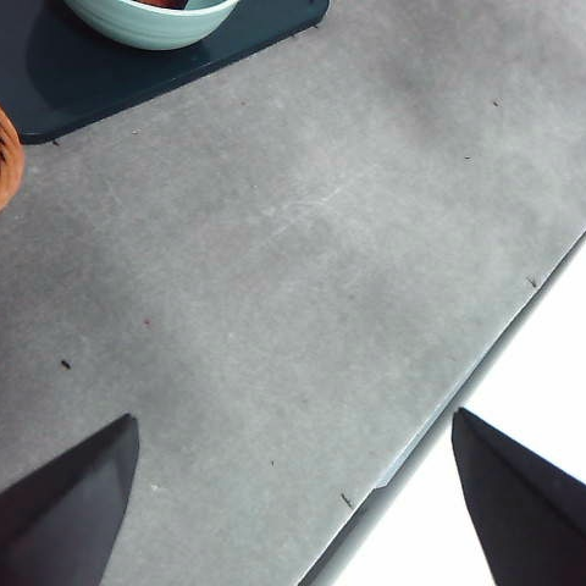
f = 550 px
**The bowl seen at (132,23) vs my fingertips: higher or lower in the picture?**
higher

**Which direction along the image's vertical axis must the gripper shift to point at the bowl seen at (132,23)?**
up

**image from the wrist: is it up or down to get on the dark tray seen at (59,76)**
up

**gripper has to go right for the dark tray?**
no

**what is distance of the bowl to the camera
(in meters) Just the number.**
0.292

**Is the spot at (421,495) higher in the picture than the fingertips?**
no

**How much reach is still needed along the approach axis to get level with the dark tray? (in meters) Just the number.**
0.228

